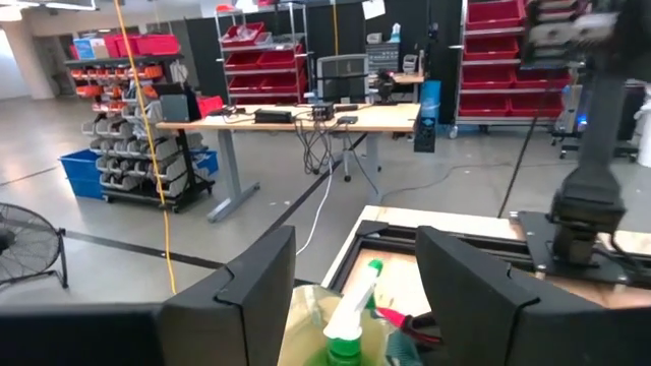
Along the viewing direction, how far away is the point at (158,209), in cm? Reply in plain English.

The distance from the camera to the point at (158,209) is 284.4 centimeters.

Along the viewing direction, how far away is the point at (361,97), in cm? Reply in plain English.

The distance from the camera to the point at (361,97) is 310.6 centimeters.

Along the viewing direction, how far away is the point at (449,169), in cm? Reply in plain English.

The distance from the camera to the point at (449,169) is 334.3 centimeters.

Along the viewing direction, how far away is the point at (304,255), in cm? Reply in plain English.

The distance from the camera to the point at (304,255) is 214.3 centimeters.

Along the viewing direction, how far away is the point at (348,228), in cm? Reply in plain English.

The distance from the camera to the point at (348,228) is 241.3 centimeters.

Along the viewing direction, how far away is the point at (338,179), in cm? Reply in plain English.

The distance from the camera to the point at (338,179) is 324.0 centimeters.

